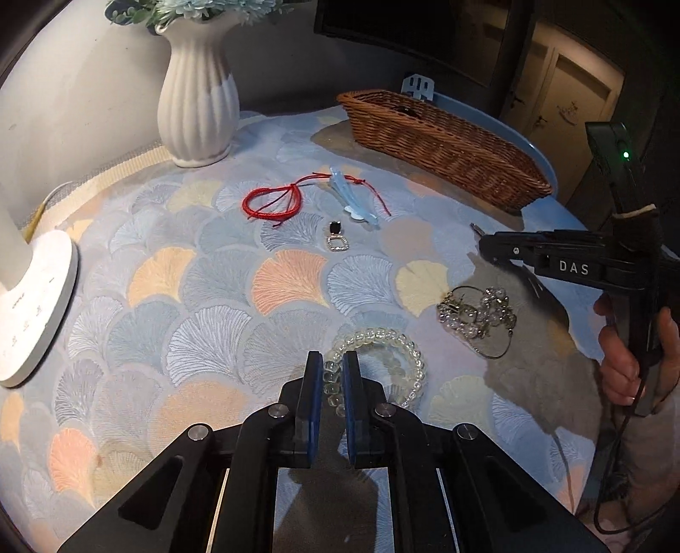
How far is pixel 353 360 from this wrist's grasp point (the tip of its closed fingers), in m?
0.023

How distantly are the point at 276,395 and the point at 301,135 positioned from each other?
12.50 inches

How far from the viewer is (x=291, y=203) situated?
0.213m

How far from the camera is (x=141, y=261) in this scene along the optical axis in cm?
15.5

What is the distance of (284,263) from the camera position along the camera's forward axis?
172 millimetres

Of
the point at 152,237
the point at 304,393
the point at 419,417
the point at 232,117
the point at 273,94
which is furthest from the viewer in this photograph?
the point at 273,94

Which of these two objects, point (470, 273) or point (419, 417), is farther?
point (470, 273)

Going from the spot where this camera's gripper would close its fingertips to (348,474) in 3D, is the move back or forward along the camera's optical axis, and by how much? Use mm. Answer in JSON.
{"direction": "back", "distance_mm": 29}

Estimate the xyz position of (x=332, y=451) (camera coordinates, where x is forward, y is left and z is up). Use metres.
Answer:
(0.108, 0.001, -0.076)

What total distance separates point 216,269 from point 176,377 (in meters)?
0.076

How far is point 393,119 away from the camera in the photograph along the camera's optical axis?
9.36 inches

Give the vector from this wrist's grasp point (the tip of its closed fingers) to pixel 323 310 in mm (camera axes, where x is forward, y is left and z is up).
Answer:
(24, 6, 23)

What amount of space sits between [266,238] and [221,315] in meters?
0.068

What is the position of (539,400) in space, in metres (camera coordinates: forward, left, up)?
(0.131, -0.145, -0.077)

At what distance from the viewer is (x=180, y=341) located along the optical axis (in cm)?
12.9

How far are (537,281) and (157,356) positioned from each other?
0.316 m

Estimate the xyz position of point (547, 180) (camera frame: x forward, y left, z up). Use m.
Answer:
(0.228, -0.270, 0.141)

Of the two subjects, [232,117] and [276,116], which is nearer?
[232,117]

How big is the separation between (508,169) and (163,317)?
0.337m

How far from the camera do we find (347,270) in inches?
6.94

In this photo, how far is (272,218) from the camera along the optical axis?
195 millimetres

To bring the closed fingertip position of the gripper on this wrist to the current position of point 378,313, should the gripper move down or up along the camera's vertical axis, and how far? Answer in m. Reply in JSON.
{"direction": "up", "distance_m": 0.021}

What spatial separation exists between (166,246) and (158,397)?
0.113 meters

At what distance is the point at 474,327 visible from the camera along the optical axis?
0.158 m

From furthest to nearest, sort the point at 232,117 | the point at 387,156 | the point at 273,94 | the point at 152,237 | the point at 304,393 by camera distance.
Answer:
the point at 273,94
the point at 387,156
the point at 232,117
the point at 152,237
the point at 304,393

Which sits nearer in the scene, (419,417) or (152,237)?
(419,417)

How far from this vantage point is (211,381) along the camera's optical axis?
0.391ft
